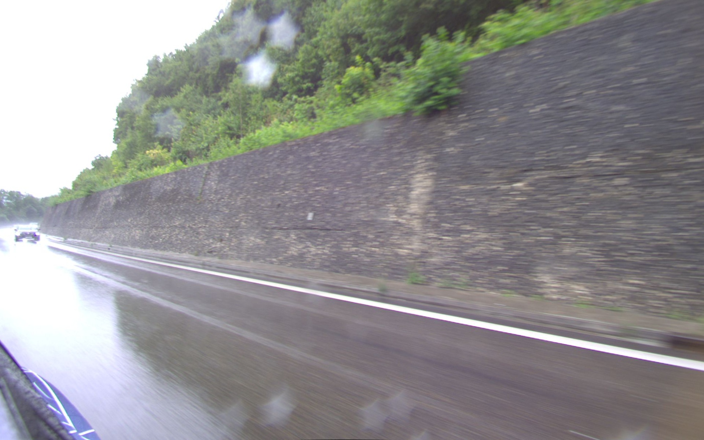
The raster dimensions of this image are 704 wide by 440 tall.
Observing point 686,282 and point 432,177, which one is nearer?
point 686,282

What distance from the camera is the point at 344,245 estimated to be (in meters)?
9.52

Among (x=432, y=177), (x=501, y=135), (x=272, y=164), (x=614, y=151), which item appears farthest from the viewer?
(x=272, y=164)

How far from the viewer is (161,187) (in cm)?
2016

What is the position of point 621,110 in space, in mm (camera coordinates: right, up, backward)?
(4565, 1740, -6073)

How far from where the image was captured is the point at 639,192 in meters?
5.66

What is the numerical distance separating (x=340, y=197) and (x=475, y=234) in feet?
13.5

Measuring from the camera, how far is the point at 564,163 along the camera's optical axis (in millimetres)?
6503

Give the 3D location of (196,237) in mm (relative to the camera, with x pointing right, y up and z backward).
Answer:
(-6340, -747, -15455)

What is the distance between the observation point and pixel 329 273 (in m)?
9.56

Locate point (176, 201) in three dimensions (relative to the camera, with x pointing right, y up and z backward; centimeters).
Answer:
(-848, 84, -1820)

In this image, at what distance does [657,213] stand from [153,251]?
63.8 feet

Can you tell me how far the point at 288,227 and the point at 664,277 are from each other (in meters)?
8.83

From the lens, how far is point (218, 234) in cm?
1418

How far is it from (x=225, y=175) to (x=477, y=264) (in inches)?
454

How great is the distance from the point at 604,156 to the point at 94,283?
447 inches

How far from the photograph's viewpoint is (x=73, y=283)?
30.0 ft

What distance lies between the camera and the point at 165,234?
17949 mm

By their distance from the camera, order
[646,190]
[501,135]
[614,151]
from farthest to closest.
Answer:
[501,135] → [614,151] → [646,190]

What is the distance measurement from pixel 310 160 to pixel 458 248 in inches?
235

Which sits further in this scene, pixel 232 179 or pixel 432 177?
pixel 232 179

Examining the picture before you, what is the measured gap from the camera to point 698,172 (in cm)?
523

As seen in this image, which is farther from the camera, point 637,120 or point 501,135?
point 501,135
